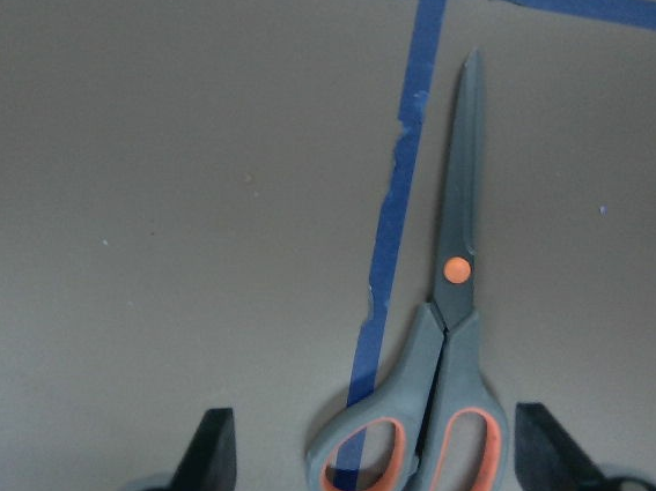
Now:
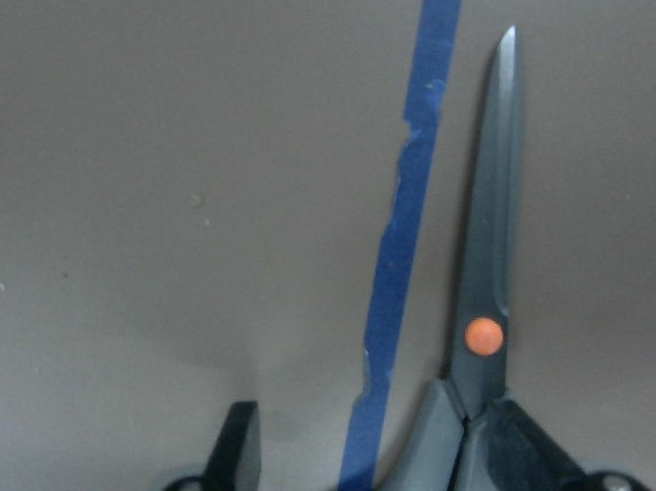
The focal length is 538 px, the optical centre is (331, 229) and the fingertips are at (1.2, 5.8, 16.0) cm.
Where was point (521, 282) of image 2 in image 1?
[483, 232]
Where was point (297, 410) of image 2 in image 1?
[320, 331]
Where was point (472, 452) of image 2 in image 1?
[450, 353]
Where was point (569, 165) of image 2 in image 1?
[517, 151]
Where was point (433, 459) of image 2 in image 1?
[421, 361]
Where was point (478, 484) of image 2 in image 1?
[454, 376]
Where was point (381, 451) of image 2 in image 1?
[381, 358]
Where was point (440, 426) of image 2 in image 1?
[426, 336]
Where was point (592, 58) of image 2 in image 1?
[533, 74]
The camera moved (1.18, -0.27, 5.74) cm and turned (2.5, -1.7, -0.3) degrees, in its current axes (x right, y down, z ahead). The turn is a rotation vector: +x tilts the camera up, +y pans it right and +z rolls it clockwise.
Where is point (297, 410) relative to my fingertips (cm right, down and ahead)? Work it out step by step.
In image 1: (320, 331)
Lens distortion: small
Corrected for the turn = (320, 331) rotated by (-2.5, 1.7, 0.3) degrees = (335, 355)
Parallax in y = 355 - 410 = -55 px
Pixels from centre = 355 - 229 = 126 px
Depth = (focal length * move down - pixels from centre * move ahead) / parallax = (538 * (-0.27) - 126 * 5.74) / (-55) = (-145.26 - 723.24) / (-55) = -868.5 / (-55) = 15.8 cm
Right of the camera = (x - centre x) * depth / focal length = (297 - 331) * 15.8 / 538 = -1.0 cm
Down from the camera = (y - centre y) * depth / focal length = (410 - 229) * 15.8 / 538 = 5.3 cm
Offset = (right, down, depth) - fingertips = (-1.0, 5.3, 15.8) - (1.2, 5.8, 16.0) = (-2.2, -0.5, -0.2) cm
Is that point where the fingertips would close? maybe
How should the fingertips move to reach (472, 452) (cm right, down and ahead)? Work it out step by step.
In image 1: (450, 353)
Lens distortion: small
Corrected for the turn = (450, 353) rotated by (-2.5, 1.7, 0.3) degrees = (468, 380)
Parallax in y = 380 - 452 = -72 px
Pixels from centre = 380 - 229 = 151 px
Depth = (focal length * move down - pixels from centre * move ahead) / parallax = (538 * (-0.27) - 151 * 5.74) / (-72) = (-145.26 - 866.74) / (-72) = -1012 / (-72) = 14.1 cm
Right of the camera = (x - centre x) * depth / focal length = (472 - 331) * 14.1 / 538 = 3.7 cm
Down from the camera = (y - centre y) * depth / focal length = (452 - 229) * 14.1 / 538 = 5.8 cm
Offset = (right, down, depth) - fingertips = (3.7, 5.8, 14.1) - (1.2, 5.8, 16.0) = (2.5, 0.0, -1.9) cm
Is that point where the fingertips would close? maybe
